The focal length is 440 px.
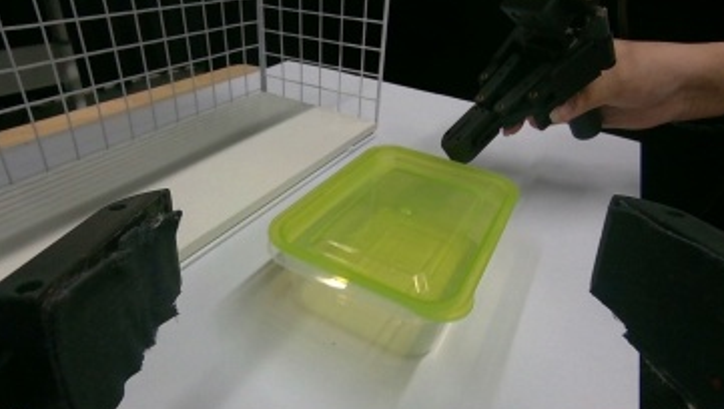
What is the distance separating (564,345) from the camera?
24.6cm

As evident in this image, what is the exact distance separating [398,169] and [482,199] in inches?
2.55

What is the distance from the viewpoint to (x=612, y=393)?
0.730 ft

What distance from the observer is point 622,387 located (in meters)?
0.226

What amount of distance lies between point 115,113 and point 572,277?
0.439 m

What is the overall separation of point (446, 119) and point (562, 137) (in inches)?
5.23

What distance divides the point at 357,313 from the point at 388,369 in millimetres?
40

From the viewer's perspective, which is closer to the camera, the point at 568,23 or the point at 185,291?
the point at 185,291

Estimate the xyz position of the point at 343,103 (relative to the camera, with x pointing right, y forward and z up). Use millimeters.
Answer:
(-23, 534, 125)

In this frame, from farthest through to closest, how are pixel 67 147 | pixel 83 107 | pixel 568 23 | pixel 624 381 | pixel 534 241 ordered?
pixel 83 107
pixel 67 147
pixel 534 241
pixel 568 23
pixel 624 381

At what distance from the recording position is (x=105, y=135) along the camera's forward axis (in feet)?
1.222

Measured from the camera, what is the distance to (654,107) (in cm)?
34.3

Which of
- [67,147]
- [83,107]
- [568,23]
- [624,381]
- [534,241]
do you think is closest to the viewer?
[624,381]

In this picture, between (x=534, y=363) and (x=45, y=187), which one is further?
(x=45, y=187)

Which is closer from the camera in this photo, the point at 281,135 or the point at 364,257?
the point at 364,257

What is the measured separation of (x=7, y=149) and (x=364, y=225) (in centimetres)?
31.5

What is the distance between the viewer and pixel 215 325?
236mm

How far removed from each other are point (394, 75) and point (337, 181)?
536 mm

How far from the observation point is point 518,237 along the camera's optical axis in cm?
33.0

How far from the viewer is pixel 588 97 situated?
320 mm

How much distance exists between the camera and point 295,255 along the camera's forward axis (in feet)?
0.762

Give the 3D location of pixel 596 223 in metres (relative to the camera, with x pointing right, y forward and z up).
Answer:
(0.189, 0.358, -0.015)

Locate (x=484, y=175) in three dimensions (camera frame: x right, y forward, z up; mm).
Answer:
(85, 306, 20)
